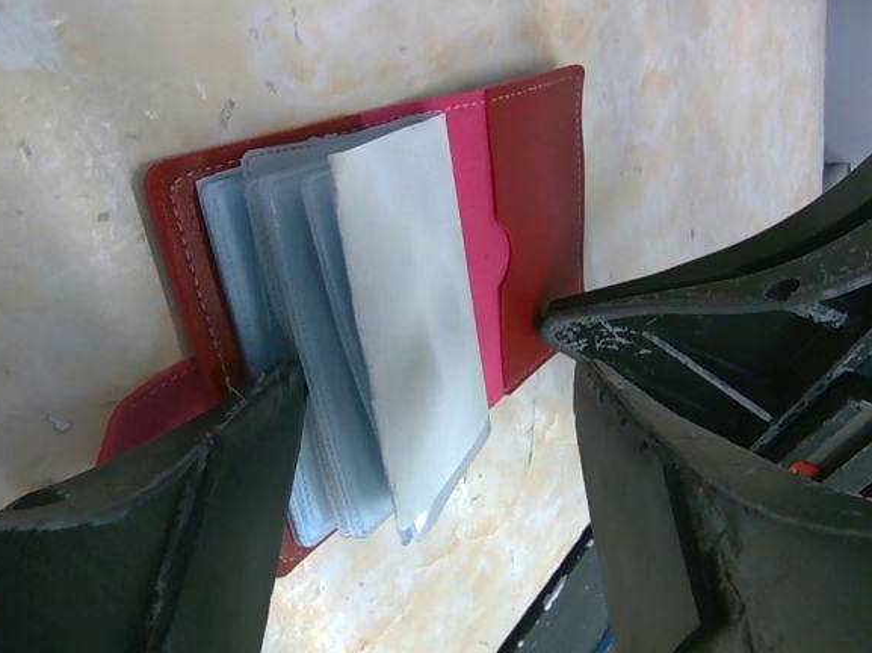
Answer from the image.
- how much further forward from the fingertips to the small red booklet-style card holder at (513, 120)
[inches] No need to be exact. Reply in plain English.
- The small red booklet-style card holder at (513, 120) is 4 inches ahead.
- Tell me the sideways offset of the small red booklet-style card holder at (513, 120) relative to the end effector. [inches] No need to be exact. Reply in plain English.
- Roughly 1 inch right for the small red booklet-style card holder at (513, 120).
